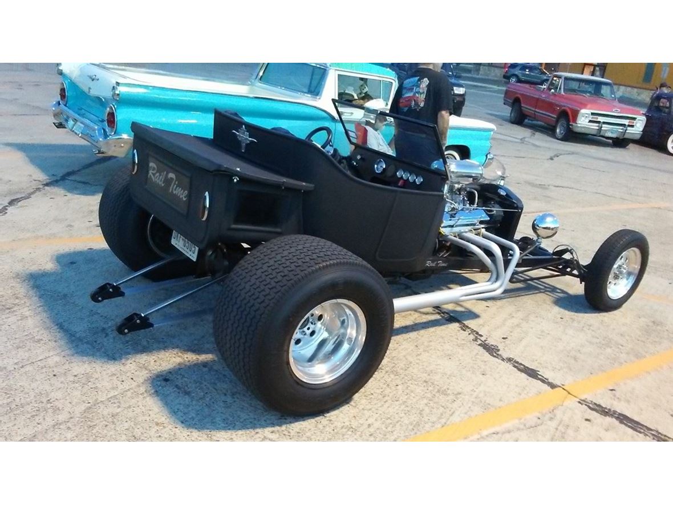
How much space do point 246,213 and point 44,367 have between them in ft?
4.64

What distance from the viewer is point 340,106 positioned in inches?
182

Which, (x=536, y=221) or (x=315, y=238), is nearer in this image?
(x=315, y=238)

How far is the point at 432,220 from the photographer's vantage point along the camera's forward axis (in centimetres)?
381

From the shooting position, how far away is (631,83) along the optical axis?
28.0 meters

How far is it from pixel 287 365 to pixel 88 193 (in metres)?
4.51

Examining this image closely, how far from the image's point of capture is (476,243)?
4.45 metres

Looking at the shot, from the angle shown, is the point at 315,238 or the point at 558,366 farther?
the point at 558,366

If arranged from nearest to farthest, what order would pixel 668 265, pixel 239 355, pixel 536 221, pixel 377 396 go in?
pixel 239 355
pixel 377 396
pixel 536 221
pixel 668 265

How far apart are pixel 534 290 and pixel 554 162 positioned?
7562mm

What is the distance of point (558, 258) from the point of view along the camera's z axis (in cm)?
495

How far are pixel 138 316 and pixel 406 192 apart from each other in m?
1.70

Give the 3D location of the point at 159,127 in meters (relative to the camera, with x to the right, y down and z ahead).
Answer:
(-1.83, -1.29, 6.21)

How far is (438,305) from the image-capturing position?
160 inches

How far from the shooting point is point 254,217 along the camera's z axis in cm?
321

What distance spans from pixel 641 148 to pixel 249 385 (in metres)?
16.3

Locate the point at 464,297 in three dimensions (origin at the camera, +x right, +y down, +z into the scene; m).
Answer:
(0.86, 0.30, 4.04)

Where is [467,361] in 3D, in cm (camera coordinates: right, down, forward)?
(85, 70, 387)

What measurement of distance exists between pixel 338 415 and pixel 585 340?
217cm

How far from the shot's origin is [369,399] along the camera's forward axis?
334 centimetres

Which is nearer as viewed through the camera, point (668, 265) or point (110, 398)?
point (110, 398)

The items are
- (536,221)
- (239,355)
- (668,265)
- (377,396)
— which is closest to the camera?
(239,355)

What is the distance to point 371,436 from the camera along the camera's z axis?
3018 mm
